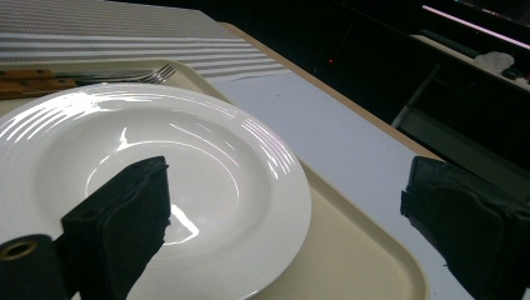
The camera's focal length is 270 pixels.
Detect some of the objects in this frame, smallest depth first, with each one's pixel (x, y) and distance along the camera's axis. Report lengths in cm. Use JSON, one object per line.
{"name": "white plate", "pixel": [241, 206], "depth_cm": 21.1}
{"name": "beige tray", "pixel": [344, 254], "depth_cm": 21.8}
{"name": "knife with wooden handle", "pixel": [34, 88], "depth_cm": 24.1}
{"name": "gray woven placemat", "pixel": [30, 30], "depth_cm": 32.7}

